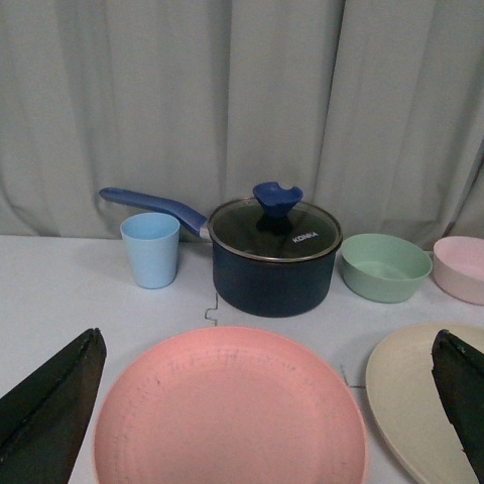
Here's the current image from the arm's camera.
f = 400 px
the pink plate at x=222, y=403 target offset from fingertips (inches; use signs: + is right and down and forward): 0, 10, 7
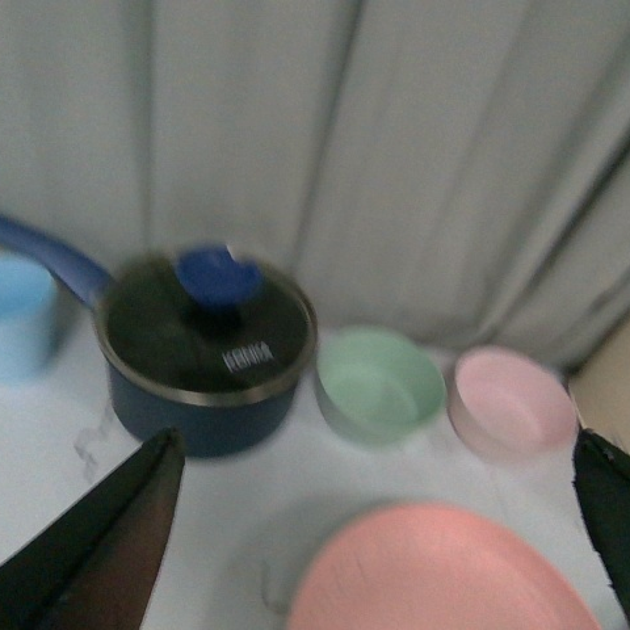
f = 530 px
the pink plate at x=414, y=565 target offset from fingertips (inches; positive means right and down and forward): 2, 11, 6
